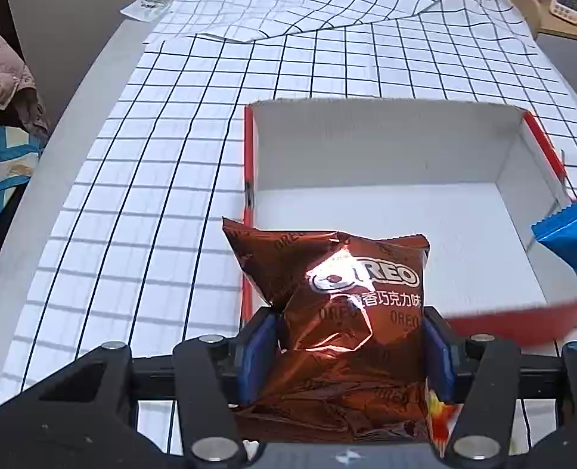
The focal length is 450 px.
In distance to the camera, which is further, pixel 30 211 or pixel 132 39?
pixel 132 39

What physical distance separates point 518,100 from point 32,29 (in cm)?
123.5

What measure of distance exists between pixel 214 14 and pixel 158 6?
5.04 inches

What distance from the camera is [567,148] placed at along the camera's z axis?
20.46 inches

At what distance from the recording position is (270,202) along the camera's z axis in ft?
1.489

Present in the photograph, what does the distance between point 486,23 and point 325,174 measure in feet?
1.754

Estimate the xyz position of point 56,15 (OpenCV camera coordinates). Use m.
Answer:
(-0.658, -0.580, 1.000)

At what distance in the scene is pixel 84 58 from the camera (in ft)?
3.669

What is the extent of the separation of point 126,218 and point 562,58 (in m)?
0.878

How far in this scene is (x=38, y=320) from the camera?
36.7cm

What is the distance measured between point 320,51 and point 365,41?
85mm

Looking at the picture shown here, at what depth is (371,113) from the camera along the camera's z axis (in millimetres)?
398

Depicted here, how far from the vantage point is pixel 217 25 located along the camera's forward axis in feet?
2.207

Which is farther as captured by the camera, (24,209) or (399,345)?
(24,209)

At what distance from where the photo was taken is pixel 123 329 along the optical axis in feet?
1.207

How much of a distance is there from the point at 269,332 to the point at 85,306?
12.40 inches

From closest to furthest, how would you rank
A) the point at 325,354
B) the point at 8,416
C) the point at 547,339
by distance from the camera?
the point at 8,416, the point at 325,354, the point at 547,339

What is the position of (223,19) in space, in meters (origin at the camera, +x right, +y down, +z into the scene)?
(-0.122, -0.368, 0.704)

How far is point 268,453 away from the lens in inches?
2.43

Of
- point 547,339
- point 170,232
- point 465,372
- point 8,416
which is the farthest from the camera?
point 170,232

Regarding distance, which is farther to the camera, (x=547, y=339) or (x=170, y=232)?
(x=170, y=232)

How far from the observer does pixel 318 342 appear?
0.406ft

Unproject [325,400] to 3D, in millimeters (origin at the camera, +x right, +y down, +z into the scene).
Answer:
(10, 48, 123)
